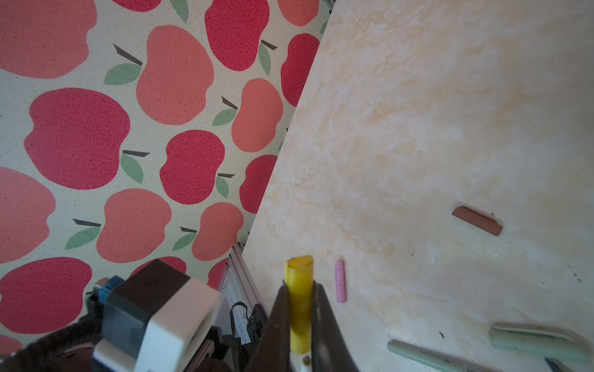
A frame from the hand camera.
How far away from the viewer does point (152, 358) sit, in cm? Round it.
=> around 10 cm
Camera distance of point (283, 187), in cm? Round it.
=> around 53 cm
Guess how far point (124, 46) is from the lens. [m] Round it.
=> around 0.39 m
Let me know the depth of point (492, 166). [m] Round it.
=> around 0.23 m
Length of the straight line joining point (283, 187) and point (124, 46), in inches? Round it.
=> around 16 in
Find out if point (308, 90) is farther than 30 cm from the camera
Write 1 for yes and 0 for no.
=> 1
